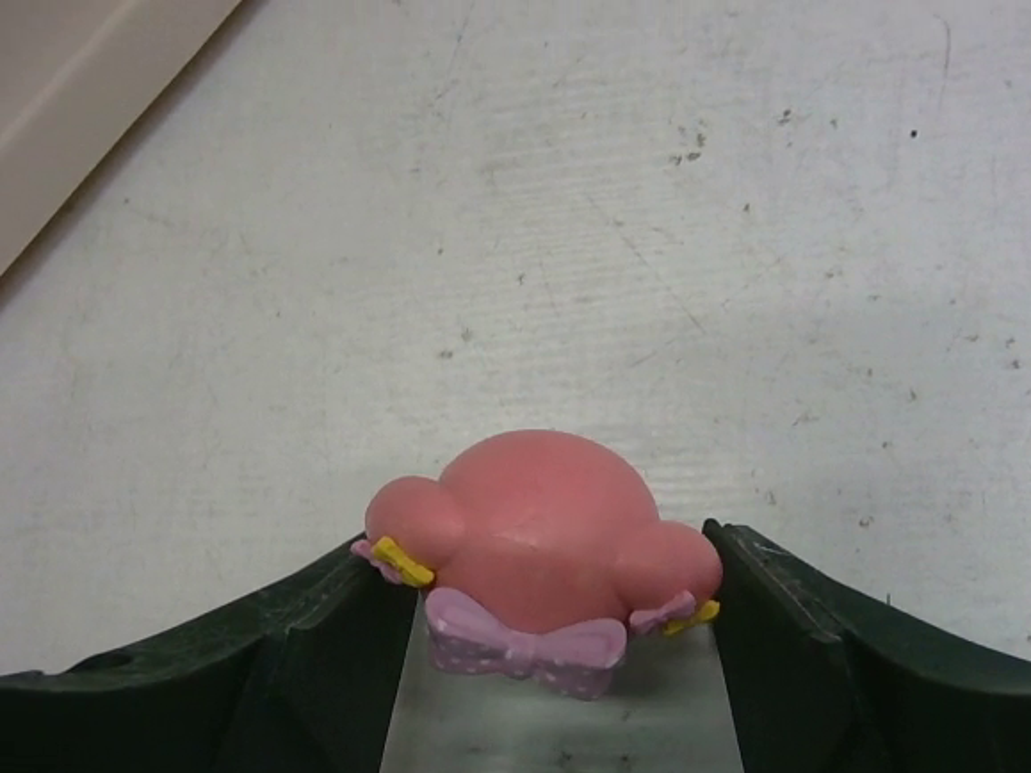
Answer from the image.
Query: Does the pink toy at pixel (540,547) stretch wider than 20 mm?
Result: Yes.
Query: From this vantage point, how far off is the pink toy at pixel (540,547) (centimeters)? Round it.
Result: Approximately 11 cm.
